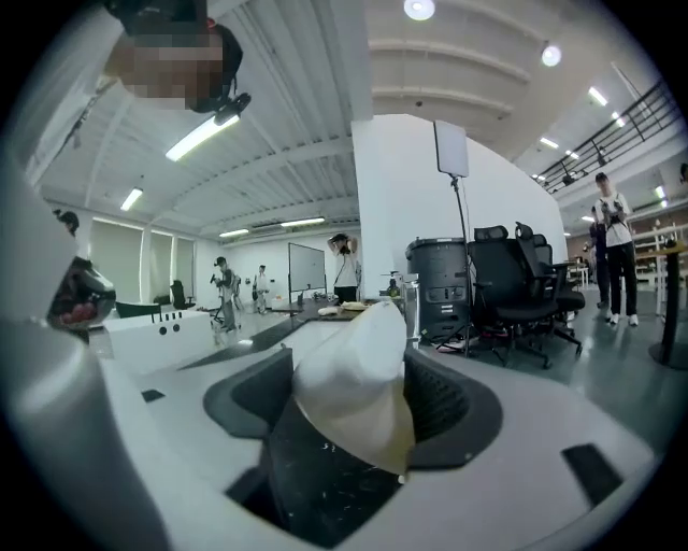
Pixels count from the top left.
> Depth ordering question: the spot at column 277, row 290 in front of the spot at column 216, row 150 relative to the camera?
No.
> How much farther away does the spot at column 220, row 189 sit than the spot at column 321, row 131, in m?
Around 0.97 m.
> Distance of the spot at column 274, row 195 from the lens, in m?
Around 3.42 m.
